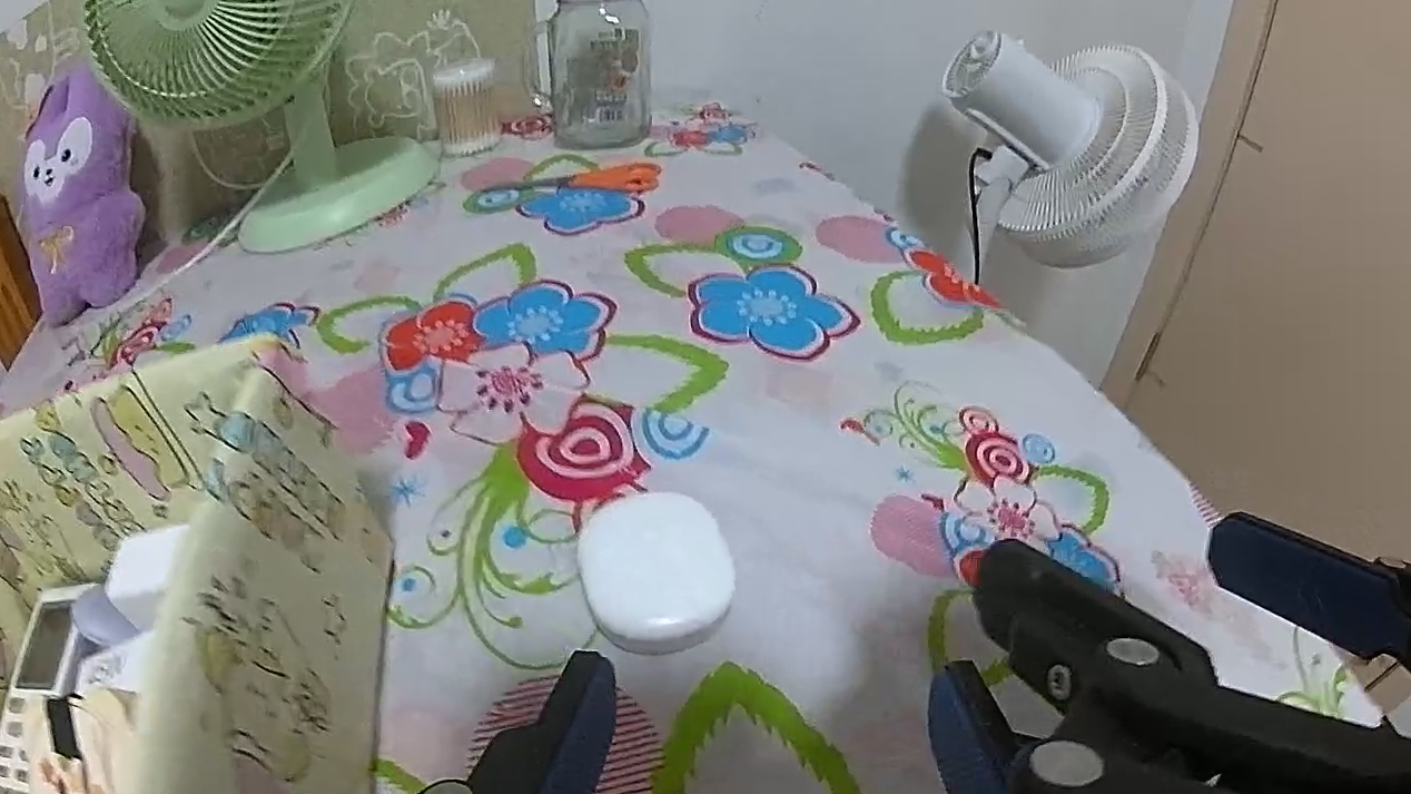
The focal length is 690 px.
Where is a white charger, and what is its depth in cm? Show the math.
Location: (657, 565)
Edge pixels: (585, 596), (728, 548)
Size in pixels = √((728 − 585)² + (596 − 548)²) = 151 px
Actual size ≈ 4.6 cm
Distance from the camera = focal length × actual size ÷ size in pixels = 690 × 4.6 ÷ 151 = 21.0 cm
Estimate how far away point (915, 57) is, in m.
0.672
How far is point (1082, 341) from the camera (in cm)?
124.0
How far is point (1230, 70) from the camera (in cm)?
76.7
